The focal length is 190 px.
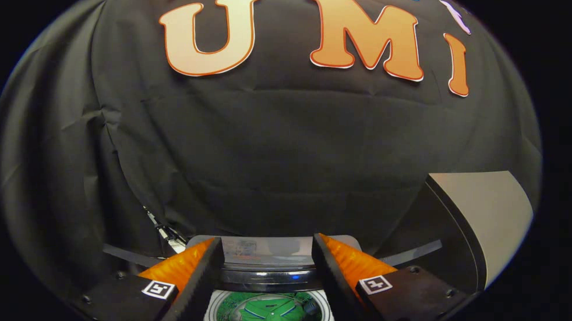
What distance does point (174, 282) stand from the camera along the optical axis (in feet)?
0.21

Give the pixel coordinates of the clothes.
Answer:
[269, 318]

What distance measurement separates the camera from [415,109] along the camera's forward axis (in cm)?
48.8

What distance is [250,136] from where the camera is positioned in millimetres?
564

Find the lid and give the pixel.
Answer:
[269,249]

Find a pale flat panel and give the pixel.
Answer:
(482,205)

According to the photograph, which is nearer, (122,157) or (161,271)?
(161,271)

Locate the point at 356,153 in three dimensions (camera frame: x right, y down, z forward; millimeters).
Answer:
(228, -24, 574)

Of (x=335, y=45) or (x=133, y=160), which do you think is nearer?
(x=335, y=45)

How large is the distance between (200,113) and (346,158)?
19.41 inches

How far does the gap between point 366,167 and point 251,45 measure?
1.827 feet

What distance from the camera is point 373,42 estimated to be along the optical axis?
1.265 feet

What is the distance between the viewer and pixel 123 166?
0.51 m

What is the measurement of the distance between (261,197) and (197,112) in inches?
16.00

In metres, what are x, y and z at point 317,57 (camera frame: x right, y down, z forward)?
(0.092, -0.319, 0.430)

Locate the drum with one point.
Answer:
[211,316]

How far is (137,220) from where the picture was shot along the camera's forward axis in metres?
0.59

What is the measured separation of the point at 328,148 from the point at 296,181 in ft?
0.54

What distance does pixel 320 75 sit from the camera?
462mm

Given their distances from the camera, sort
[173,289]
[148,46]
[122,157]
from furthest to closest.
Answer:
1. [122,157]
2. [148,46]
3. [173,289]

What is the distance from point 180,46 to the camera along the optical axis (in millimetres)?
400
